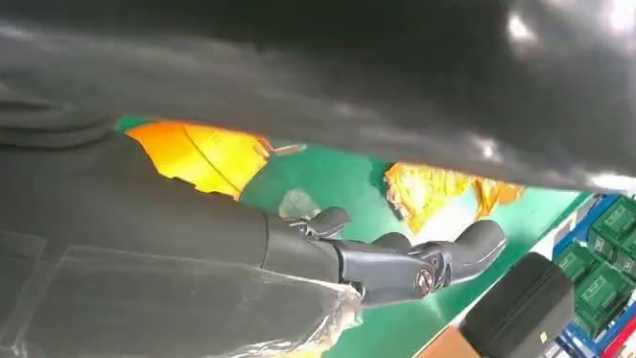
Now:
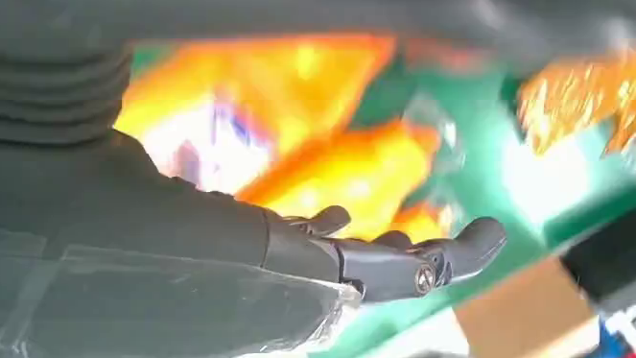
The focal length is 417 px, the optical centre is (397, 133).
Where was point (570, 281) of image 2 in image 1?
[472, 347]
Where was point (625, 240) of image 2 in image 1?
[513, 296]
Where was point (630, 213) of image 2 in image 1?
[513, 270]
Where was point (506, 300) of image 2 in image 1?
out of view
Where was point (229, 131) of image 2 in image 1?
hidden
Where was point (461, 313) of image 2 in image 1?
out of view
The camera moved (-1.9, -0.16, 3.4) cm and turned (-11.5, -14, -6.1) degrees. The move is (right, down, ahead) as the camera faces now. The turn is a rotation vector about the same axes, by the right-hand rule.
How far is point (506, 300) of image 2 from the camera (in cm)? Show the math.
In image 1: out of view, so can't triangulate
Depth ≈ 71.8 cm
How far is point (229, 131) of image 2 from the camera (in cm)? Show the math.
In image 1: hidden, so can't triangulate
Depth ≈ 24.1 cm
